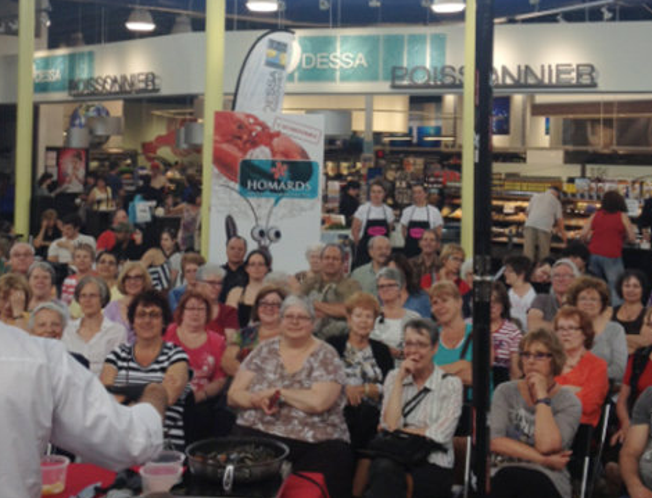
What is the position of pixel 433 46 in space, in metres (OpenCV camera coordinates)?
(1.37, -2.59, 12.97)

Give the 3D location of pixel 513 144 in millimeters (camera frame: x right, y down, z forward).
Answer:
(2919, -1618, 15819)

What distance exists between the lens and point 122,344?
17.0 ft

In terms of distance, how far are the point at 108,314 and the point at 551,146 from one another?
34.8ft

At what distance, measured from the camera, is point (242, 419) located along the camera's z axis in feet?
15.2

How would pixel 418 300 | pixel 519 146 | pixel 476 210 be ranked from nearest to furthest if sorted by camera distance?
pixel 476 210 → pixel 418 300 → pixel 519 146

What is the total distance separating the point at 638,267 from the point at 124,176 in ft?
34.9

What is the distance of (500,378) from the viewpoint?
5322 millimetres

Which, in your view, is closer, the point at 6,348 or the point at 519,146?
the point at 6,348

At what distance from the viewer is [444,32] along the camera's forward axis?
12.9 metres

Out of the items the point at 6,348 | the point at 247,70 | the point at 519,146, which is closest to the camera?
the point at 6,348

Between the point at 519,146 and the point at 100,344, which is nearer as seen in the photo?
the point at 100,344

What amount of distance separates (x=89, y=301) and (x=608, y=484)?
2.90 m

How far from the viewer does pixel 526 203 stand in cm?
1461

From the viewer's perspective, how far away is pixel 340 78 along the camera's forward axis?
13324 mm

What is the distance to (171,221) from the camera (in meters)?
14.3

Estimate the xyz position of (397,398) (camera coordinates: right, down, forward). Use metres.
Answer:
(0.32, 0.68, 4.62)

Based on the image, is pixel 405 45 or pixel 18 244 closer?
pixel 18 244

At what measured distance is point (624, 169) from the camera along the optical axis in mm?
15316

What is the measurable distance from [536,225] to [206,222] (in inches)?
167

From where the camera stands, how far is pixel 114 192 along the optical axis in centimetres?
1630

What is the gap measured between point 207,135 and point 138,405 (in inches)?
310

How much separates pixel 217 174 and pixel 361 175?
7815 mm
